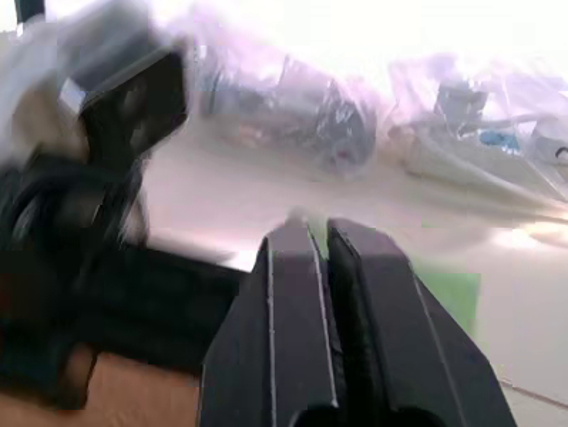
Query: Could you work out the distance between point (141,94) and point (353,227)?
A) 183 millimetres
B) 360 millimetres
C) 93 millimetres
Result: C) 93 millimetres
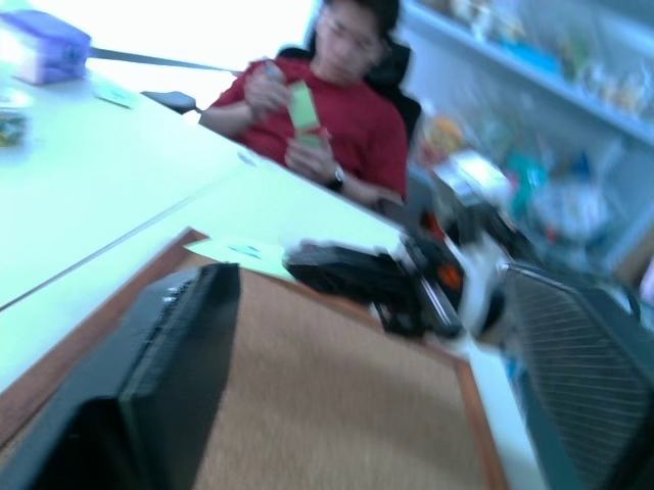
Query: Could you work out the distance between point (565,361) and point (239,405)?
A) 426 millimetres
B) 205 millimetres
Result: B) 205 millimetres
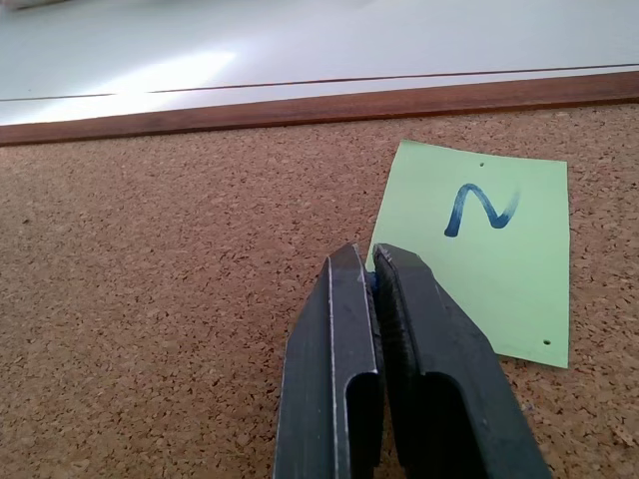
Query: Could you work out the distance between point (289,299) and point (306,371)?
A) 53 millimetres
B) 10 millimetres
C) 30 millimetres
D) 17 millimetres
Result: A) 53 millimetres
